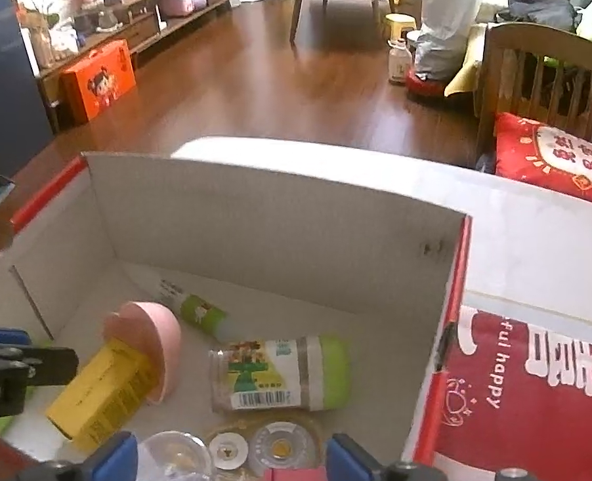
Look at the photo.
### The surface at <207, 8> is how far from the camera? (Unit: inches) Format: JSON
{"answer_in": 142}

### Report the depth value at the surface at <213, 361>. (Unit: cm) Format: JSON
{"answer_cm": 28}

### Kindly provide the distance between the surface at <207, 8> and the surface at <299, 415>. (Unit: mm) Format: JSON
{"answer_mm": 3926}

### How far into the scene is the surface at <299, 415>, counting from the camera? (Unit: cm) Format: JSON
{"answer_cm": 28}

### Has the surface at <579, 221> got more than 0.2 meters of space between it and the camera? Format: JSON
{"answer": true}

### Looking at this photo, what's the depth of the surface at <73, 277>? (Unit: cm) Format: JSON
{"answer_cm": 36}

